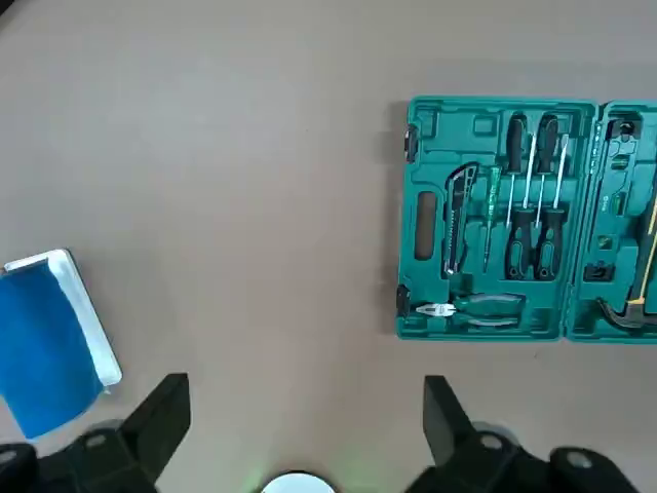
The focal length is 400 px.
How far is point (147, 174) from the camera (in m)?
0.590
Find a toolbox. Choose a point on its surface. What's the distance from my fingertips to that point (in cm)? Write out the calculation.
Where the fingertips would meet: at (309, 381), depth ≈ 15.6 cm
Toolbox: at (530, 205), depth ≈ 56.7 cm
Forward = object depth - fingertip depth = 56.7 - 15.6 = 41.1 cm
Right of the fingertips ≈ 29.4 cm
Down from the fingertips ≈ -11.7 cm
Straight-line distance = √(forward² + right² + down²) = √(41.1² + 29.4² + (-11.7)²) = 51.9 cm
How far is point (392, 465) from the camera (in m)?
0.702
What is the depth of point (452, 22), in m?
0.535
